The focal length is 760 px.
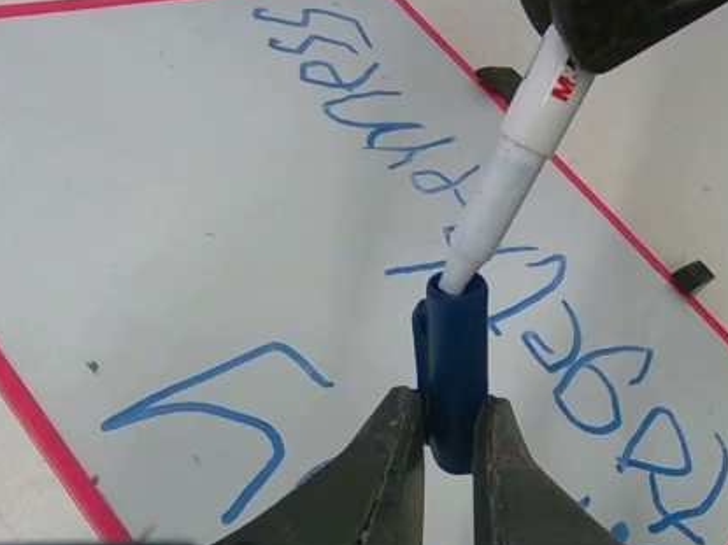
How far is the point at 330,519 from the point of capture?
0.085 metres

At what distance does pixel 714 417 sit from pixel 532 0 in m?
0.259

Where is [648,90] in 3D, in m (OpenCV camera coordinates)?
(0.167, -0.107, 0.433)

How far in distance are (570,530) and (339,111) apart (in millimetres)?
300

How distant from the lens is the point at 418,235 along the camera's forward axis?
1.068 feet

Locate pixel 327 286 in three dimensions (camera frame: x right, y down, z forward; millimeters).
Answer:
(-13, 6, 293)

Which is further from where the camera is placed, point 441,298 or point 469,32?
point 469,32

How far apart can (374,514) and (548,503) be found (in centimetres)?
2.1

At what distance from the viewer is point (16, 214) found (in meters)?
0.271

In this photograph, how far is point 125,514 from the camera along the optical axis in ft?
0.719

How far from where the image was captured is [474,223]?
0.125m

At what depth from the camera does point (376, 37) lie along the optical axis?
0.409 metres

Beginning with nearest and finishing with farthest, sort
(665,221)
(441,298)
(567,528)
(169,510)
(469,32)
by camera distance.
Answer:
(567,528), (441,298), (169,510), (665,221), (469,32)

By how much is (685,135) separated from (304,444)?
29.8cm

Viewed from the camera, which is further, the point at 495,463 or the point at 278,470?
the point at 278,470

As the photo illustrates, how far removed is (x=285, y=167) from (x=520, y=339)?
0.395ft

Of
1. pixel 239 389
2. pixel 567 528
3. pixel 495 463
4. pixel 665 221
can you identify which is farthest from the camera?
pixel 665 221

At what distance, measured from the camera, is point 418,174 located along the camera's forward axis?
351 mm

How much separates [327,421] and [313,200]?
0.101 m

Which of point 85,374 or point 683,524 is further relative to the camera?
point 683,524

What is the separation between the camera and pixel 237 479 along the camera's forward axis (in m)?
0.235

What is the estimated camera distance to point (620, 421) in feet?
0.973

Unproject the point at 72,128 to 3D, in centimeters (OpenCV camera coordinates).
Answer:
(-10.5, -5.2, 30.2)
